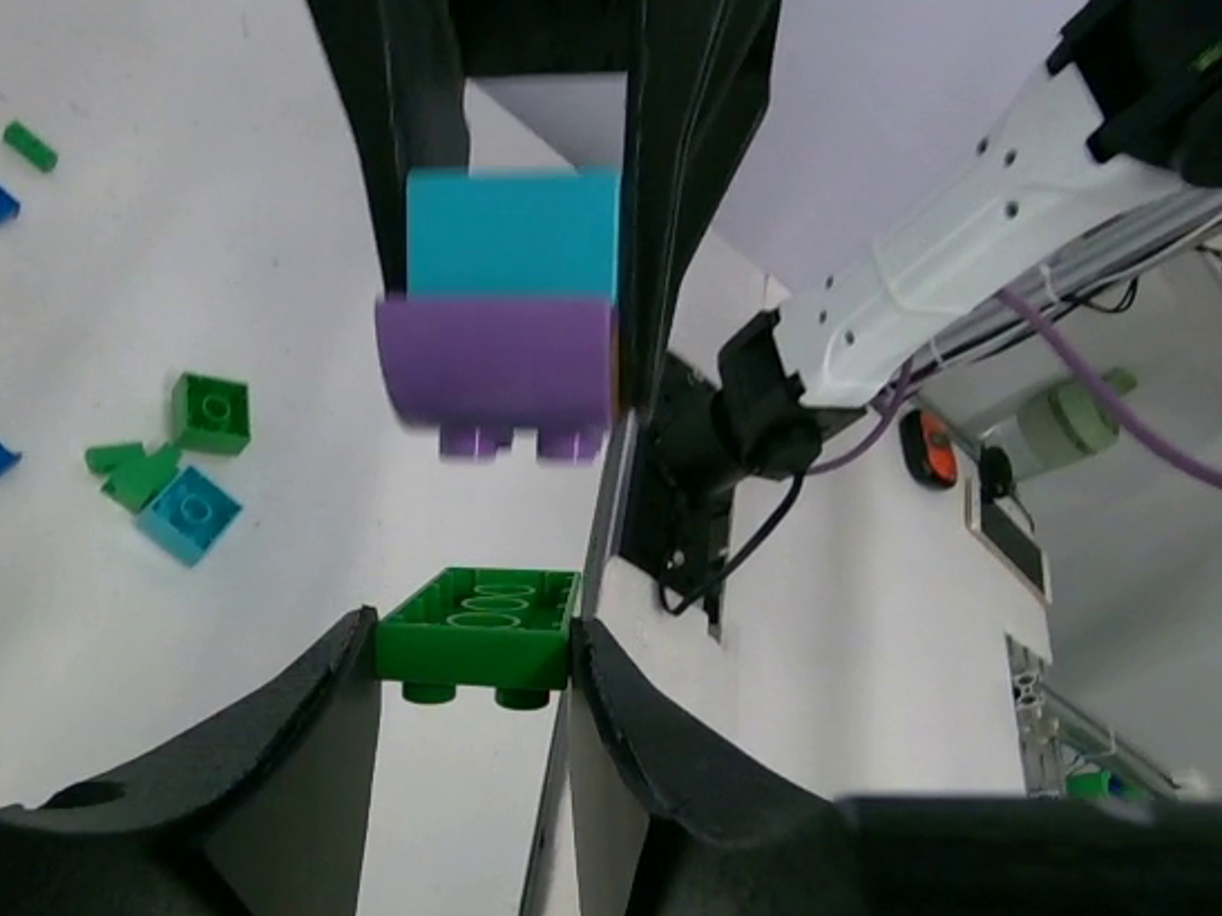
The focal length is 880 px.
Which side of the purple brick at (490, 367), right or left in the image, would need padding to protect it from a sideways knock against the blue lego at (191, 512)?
left
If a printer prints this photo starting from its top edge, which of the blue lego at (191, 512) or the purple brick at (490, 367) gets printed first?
the purple brick
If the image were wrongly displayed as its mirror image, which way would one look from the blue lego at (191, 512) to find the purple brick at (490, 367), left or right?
left
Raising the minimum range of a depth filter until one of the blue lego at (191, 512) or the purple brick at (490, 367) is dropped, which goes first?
the purple brick
